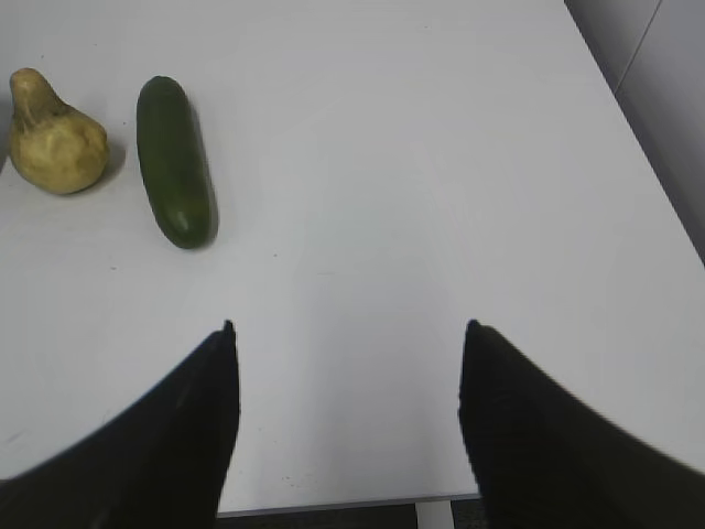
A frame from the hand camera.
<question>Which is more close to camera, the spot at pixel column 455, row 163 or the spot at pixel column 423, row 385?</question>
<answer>The spot at pixel column 423, row 385.</answer>
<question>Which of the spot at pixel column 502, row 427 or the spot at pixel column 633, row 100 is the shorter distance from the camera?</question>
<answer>The spot at pixel column 502, row 427.</answer>
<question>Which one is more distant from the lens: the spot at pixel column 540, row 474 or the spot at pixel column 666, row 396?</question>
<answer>The spot at pixel column 666, row 396.</answer>
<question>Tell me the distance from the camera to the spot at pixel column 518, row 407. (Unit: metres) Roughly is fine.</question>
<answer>0.09 m.</answer>
